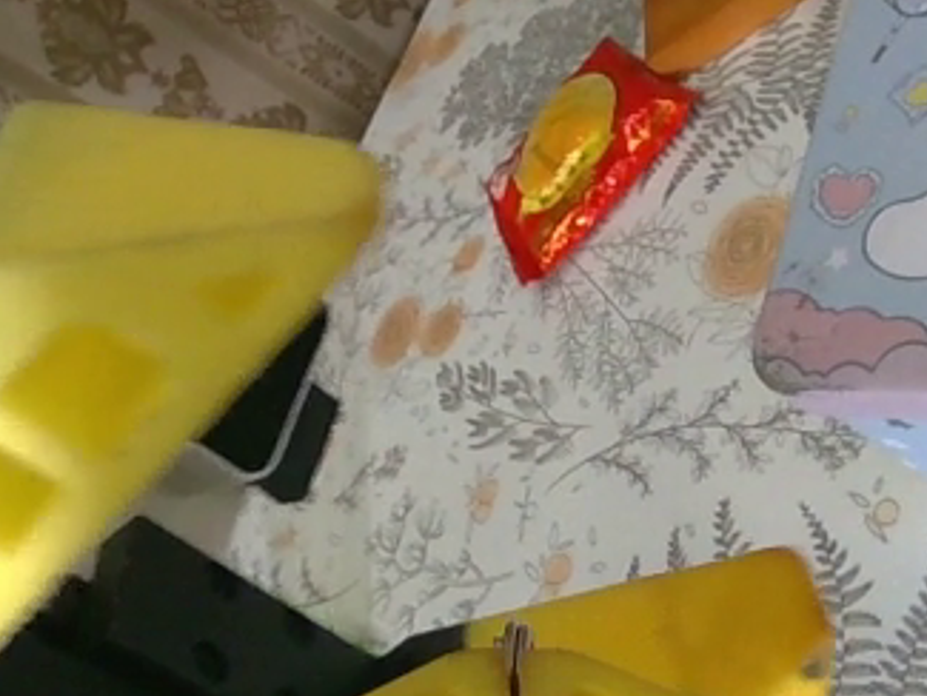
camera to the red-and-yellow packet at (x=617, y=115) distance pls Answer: 457 mm from the camera.
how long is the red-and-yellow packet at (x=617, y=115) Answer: Roughly 94 mm at its longest.
